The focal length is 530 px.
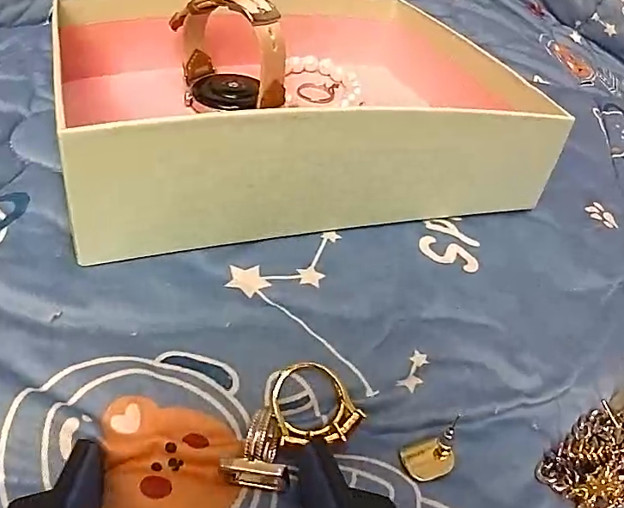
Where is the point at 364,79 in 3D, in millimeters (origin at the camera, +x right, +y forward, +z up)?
(34, 302, 103)

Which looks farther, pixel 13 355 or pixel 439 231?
pixel 439 231

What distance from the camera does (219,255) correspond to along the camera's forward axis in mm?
167

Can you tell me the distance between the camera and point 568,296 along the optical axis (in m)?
0.193

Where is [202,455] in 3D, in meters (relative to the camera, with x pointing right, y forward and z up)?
(-0.024, 0.114, -0.047)

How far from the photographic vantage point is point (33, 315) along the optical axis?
13.2 cm

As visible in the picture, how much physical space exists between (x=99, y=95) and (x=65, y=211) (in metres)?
0.094

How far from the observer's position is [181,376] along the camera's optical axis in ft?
0.424

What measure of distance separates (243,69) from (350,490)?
24.4 centimetres

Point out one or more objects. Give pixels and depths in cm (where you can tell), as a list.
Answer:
- gold earring (431,460): 12.7 cm
- gold ring (313,411)
- silver ring (262,462)
- pale green box (309,174): 16.5 cm
- pearl bracelet (335,80)
- watch (232,80): 24.6 cm

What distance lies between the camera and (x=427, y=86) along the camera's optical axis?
0.948 feet

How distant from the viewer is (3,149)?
0.190 meters

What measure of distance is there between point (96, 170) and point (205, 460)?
0.081m

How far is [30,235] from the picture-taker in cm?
15.6

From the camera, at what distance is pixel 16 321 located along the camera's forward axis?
0.129m

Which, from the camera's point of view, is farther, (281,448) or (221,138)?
(221,138)

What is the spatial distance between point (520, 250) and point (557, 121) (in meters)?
0.056

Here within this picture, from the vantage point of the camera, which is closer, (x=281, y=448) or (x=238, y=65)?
(x=281, y=448)
